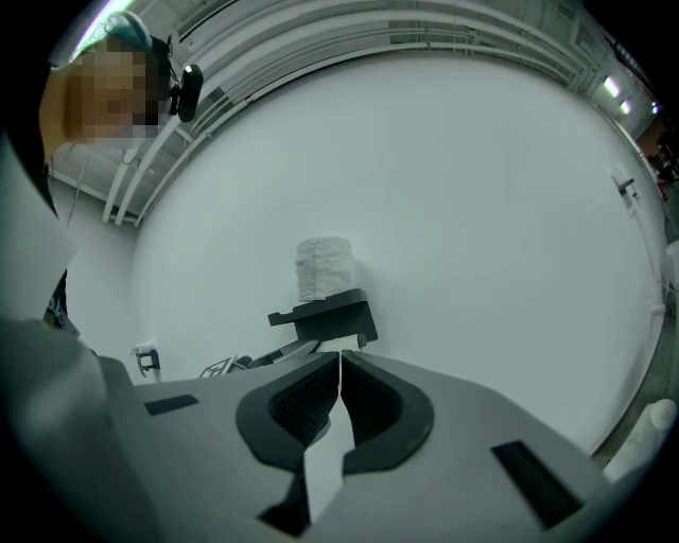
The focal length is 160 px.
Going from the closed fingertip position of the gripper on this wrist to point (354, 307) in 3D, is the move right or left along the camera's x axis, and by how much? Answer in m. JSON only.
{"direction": "right", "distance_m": 0.036}

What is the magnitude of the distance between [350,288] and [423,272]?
16.0 centimetres

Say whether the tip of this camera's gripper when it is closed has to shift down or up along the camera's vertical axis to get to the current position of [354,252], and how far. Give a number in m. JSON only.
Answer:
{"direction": "up", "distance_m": 0.090}

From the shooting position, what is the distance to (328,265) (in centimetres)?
24.4

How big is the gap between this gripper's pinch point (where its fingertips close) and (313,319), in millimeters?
234

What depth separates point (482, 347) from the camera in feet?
0.790

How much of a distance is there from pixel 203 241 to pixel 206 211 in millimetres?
148

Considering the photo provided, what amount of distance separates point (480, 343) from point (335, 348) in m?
0.288

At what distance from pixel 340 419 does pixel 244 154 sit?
99.0 centimetres

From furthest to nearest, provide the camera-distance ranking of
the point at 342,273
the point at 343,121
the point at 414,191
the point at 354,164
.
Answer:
1. the point at 343,121
2. the point at 354,164
3. the point at 414,191
4. the point at 342,273

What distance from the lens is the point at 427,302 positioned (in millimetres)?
289

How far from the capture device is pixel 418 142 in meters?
0.363

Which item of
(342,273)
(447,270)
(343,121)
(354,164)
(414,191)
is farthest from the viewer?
(343,121)

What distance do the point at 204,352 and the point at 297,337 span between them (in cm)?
39.1

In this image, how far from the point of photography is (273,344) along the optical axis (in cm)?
35.2

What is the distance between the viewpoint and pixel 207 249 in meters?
0.490

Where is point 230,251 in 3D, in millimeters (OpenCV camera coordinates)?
(-345, -57, 449)

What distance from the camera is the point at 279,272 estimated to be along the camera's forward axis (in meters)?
0.385

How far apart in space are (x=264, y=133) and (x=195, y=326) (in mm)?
854

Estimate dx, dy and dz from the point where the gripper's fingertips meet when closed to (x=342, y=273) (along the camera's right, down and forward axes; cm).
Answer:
(1.0, -4.8, 14.4)

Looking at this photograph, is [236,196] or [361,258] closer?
[361,258]

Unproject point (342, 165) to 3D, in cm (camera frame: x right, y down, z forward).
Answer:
(0.6, -29.1, 40.3)

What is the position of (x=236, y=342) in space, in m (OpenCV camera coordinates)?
(-0.292, 0.203, 0.382)

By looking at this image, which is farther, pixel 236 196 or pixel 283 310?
pixel 236 196

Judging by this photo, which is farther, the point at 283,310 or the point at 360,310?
the point at 283,310

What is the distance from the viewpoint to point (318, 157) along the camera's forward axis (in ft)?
1.419

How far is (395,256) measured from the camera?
322 mm
